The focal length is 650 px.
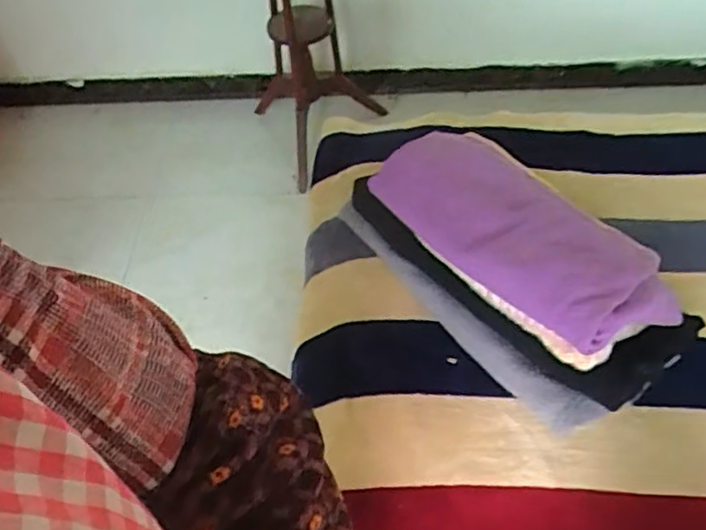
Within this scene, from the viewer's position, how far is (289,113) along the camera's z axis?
165.7 cm

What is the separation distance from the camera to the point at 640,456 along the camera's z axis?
2.551 ft

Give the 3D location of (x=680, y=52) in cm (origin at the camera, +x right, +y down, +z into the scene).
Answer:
(84.3, -54.7, 166.5)

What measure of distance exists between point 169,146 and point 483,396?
4.026 ft

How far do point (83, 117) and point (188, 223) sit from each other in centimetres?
42.4

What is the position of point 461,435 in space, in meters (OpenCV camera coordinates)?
(0.136, 0.212, 0.807)

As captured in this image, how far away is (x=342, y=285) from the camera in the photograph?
1003 mm

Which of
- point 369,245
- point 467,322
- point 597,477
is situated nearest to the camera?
point 597,477

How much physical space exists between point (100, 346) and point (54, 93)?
1.829 metres

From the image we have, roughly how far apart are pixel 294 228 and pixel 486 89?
0.658 metres

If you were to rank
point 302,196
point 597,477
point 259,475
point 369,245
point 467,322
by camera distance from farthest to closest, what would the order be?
point 302,196
point 369,245
point 467,322
point 597,477
point 259,475

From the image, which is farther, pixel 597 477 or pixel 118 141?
pixel 118 141

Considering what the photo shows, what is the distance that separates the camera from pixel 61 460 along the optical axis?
0.200m

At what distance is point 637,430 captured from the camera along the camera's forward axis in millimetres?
793

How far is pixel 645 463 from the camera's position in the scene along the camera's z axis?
775 millimetres

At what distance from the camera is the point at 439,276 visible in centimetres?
87.5

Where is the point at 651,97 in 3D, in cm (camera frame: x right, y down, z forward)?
(84.0, -47.2, 182.2)

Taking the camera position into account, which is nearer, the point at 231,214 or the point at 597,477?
the point at 597,477

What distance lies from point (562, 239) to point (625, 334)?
136 millimetres

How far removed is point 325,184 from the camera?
1139 mm

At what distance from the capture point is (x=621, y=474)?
0.770 meters

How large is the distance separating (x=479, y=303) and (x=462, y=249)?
0.075 metres

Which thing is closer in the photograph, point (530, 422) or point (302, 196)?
point (530, 422)
